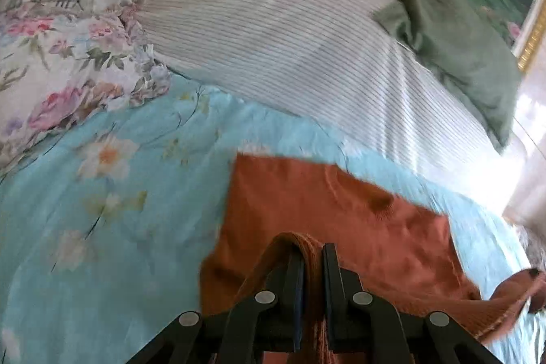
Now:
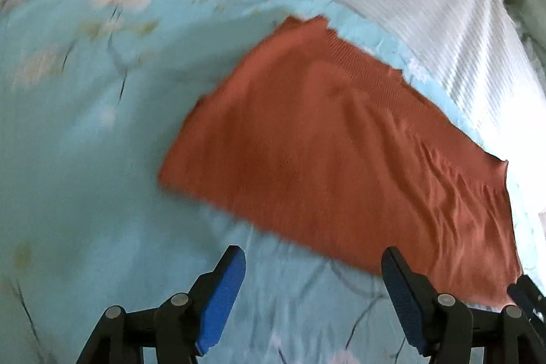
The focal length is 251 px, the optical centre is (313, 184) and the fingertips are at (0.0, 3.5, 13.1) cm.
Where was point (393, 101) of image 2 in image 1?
[335, 198]
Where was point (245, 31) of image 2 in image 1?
[210, 180]
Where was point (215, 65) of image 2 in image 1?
[202, 224]
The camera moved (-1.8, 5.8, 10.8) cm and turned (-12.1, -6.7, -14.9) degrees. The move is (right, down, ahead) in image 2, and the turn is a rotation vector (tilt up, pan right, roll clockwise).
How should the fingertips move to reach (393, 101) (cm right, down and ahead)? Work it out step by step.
Match in image 1: (335, 198)
Lens distortion: too large to triangulate
Estimated depth: about 31.8 cm
Right of the camera: about 10.9 cm
Down from the camera: about -11.4 cm
Offset = (right, down, depth) - fingertips = (10.9, -11.4, 31.8) - (0.0, 3.5, 13.1) = (10.9, -14.9, 18.7) cm
If I closed now, would that point be between the fingertips? no
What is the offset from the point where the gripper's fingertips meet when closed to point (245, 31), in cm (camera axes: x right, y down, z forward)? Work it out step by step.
Match in image 1: (210, 180)
Lens distortion: too large to triangulate
Estimated depth: about 22.3 cm
Right of the camera: about -7.3 cm
Down from the camera: about -16.2 cm
Offset = (right, down, depth) - fingertips = (-7.3, -16.2, 22.3) - (0.0, 3.5, 13.1) = (-7.3, -19.7, 9.2) cm
If I closed now, would that point be between the fingertips? no
